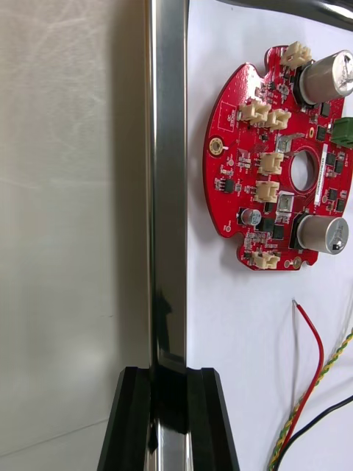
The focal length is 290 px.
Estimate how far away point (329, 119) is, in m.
0.151
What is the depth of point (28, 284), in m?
0.102
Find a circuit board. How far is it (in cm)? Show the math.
Position in the image: (233, 154)
Opposite edges: (277, 46), (277, 269)
Size in the image = 269 - 46 = 223 px
Physical size ≈ 10.7 cm
Depth = focal length * physical size / size in the image = 290 * 10.7 / 223 = 13.9 cm
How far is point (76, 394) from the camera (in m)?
0.113
